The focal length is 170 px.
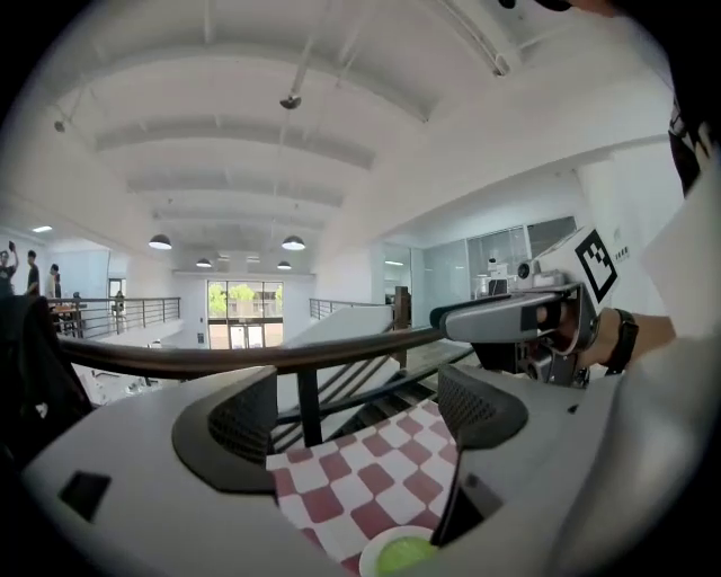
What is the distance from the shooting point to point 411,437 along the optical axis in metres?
0.433

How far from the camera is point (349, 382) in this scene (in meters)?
2.134

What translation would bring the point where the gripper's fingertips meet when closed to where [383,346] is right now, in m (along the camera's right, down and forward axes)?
(0.076, 0.166, 0.488)

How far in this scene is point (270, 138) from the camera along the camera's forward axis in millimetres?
2195

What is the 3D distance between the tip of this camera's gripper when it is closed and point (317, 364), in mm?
426

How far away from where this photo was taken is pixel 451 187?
1693 millimetres

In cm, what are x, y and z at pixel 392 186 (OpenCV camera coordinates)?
(55.6, -173.2, 267.7)

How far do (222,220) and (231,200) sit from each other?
955mm

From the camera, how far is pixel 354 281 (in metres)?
4.382

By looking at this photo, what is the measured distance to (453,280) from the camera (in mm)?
4131

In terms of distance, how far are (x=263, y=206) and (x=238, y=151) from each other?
6.630 feet

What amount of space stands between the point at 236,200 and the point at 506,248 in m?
6.630

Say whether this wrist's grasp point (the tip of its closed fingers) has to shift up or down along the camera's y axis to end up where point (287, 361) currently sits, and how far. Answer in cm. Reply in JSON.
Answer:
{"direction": "down", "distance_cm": 15.3}

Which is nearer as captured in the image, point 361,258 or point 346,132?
point 346,132

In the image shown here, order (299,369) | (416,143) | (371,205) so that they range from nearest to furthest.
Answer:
(299,369)
(416,143)
(371,205)

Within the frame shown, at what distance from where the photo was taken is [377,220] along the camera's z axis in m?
3.116

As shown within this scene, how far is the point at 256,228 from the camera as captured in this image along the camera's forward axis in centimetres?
522.8

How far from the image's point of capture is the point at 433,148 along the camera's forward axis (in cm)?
183.6

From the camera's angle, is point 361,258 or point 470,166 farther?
point 361,258

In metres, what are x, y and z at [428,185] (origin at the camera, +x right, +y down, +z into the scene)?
(0.909, -1.350, 1.991)

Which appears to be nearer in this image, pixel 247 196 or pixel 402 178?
pixel 402 178

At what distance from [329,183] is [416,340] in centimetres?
426.9

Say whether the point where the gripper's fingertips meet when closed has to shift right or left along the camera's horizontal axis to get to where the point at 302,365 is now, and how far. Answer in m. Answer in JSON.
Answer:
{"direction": "left", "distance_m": 0.174}

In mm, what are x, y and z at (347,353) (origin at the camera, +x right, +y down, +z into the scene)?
(-41, 215, 524)

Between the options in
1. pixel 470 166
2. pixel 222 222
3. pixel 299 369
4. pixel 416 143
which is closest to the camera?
pixel 299 369

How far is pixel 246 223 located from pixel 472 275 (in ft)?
22.007

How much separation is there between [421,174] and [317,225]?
4397 millimetres
